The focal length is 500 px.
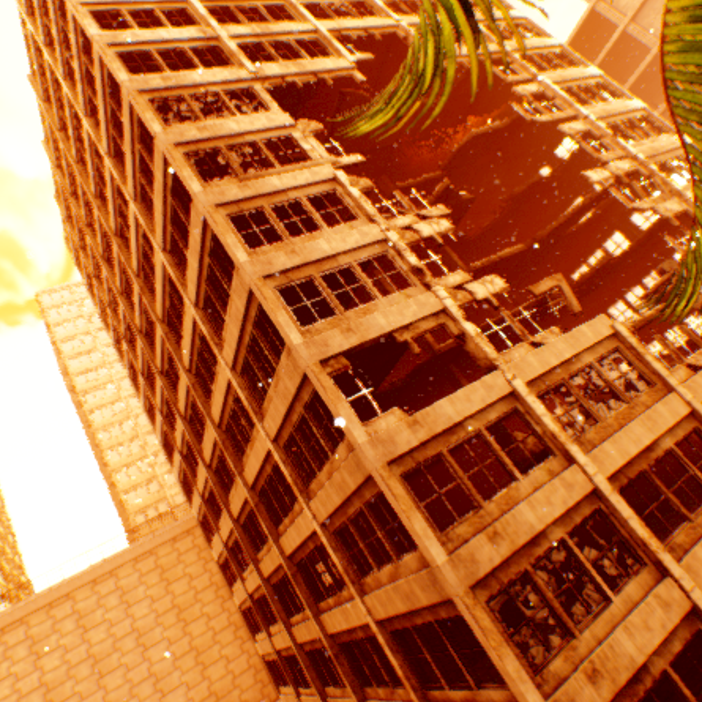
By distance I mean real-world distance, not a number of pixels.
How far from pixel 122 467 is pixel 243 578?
40.3m

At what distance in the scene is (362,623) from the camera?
618 inches

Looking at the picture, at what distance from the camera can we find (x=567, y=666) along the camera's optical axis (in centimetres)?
1098

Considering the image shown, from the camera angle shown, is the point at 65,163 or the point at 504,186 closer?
the point at 65,163

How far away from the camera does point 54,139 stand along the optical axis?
30933mm

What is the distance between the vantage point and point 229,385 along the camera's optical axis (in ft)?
61.1

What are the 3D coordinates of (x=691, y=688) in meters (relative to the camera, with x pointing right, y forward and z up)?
(8.74, 14.54, -8.77)

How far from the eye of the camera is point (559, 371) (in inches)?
612

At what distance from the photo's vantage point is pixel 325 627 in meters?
18.6

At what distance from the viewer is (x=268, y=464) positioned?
1807cm

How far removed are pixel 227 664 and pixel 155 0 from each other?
5119 cm

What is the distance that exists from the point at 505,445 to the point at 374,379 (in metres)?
7.56

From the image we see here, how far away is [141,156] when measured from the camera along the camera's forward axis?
18.3 m

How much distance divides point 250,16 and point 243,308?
619 inches

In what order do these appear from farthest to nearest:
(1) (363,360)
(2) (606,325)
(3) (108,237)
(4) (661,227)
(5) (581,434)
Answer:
1. (3) (108,237)
2. (4) (661,227)
3. (2) (606,325)
4. (1) (363,360)
5. (5) (581,434)

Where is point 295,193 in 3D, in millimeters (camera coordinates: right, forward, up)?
(-1873, 16335, 5193)

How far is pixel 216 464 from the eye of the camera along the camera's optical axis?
80.4ft

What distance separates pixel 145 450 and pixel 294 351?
5722cm

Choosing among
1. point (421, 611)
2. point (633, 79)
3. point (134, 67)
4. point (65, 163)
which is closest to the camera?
point (421, 611)

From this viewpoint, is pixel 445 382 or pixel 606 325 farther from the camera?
pixel 445 382

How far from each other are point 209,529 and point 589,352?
2505 centimetres

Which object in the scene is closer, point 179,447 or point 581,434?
point 581,434

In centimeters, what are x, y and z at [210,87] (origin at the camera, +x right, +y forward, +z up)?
(-530, 1814, 987)
